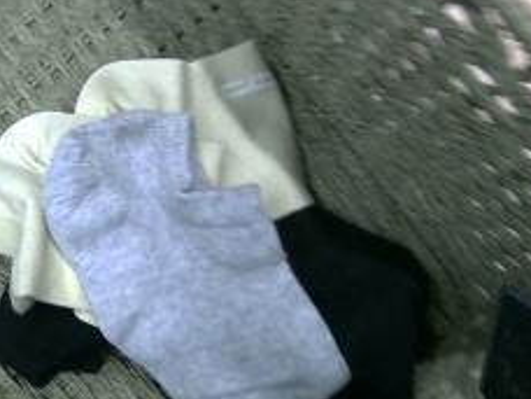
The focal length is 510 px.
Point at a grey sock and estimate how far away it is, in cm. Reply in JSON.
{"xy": [166, 239], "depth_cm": 19.3}
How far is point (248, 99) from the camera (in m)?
0.22
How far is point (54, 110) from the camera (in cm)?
23.8
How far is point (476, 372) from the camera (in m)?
0.18
